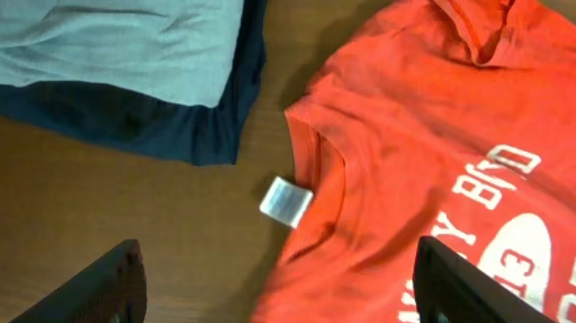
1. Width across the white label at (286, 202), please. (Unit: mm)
37
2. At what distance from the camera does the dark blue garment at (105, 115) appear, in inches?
14.3
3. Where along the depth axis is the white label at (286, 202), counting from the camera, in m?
0.388
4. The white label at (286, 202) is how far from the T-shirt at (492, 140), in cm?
19.7
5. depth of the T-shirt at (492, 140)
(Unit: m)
0.388
